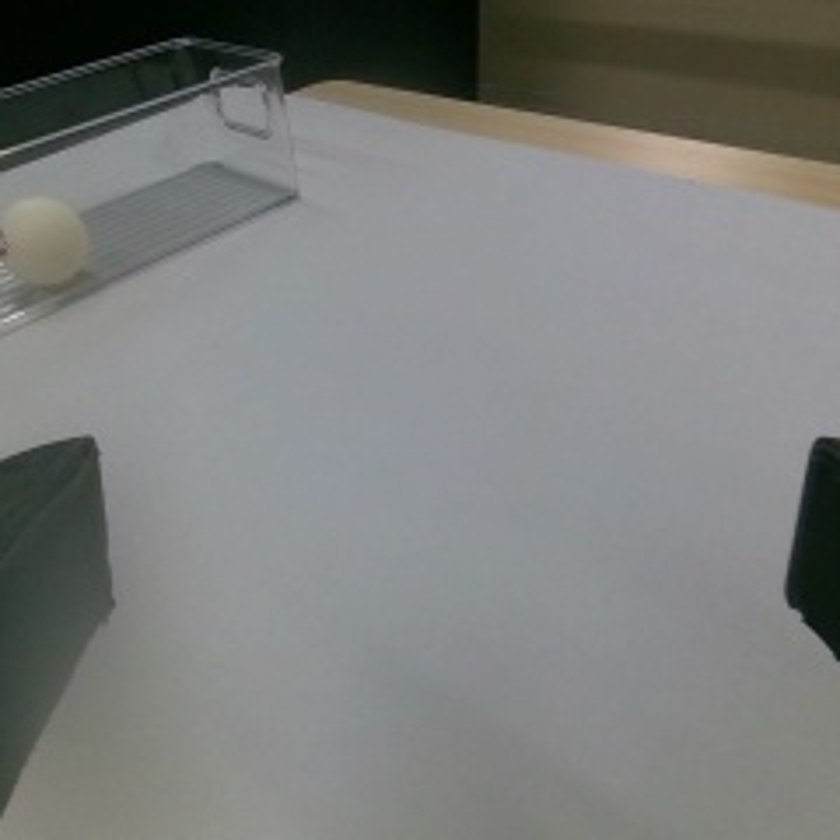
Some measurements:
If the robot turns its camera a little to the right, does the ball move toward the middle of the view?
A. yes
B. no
B.
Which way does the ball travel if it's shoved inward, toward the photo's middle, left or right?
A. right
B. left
A.
